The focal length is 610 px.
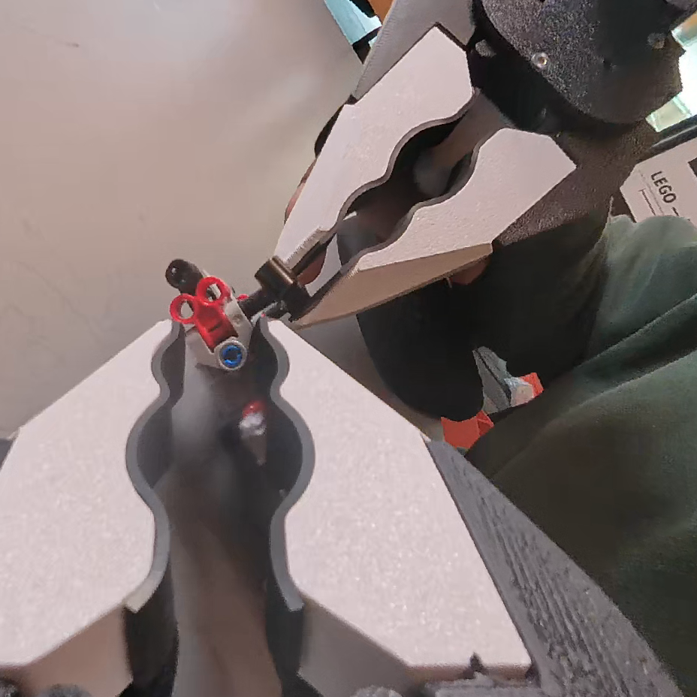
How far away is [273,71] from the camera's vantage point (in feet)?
1.29

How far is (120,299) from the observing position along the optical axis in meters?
0.18

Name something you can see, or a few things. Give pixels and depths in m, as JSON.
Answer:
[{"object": "blue pin", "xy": [232, 355], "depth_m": 0.151}, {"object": "red connectors", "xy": [200, 299], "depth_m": 0.146}]

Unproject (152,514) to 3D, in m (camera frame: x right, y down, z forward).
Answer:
(-0.028, 0.023, 0.077)

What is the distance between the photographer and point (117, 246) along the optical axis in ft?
0.60

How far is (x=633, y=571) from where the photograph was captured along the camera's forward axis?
0.27 metres

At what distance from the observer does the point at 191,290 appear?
148 mm

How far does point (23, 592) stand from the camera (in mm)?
62

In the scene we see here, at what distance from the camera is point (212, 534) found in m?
0.17

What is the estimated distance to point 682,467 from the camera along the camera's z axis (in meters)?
0.29
